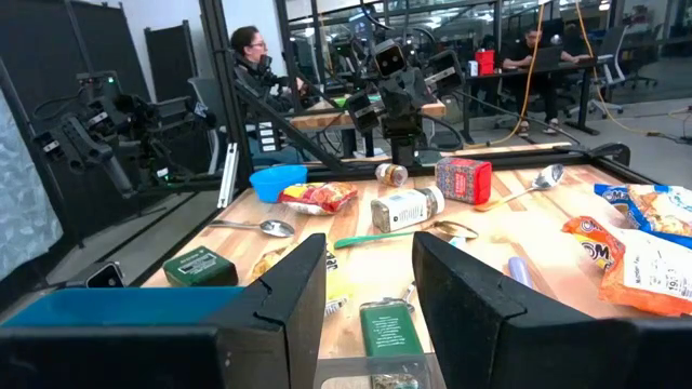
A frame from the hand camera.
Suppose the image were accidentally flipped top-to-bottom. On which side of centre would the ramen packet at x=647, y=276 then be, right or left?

right

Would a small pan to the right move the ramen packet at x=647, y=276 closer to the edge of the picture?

no

